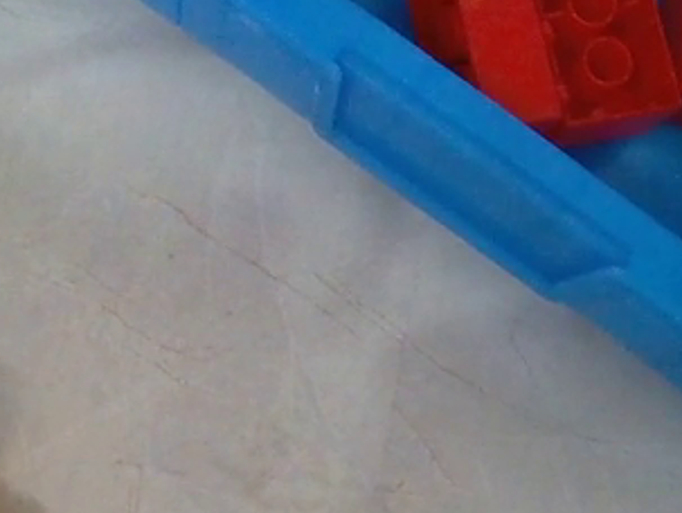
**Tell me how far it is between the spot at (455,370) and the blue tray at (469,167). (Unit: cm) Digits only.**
6.4

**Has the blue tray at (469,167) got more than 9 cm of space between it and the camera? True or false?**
True

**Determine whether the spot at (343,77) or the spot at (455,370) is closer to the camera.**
spot at (343,77)

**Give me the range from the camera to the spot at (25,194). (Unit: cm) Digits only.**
22.8

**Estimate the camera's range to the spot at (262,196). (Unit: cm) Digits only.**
23.8

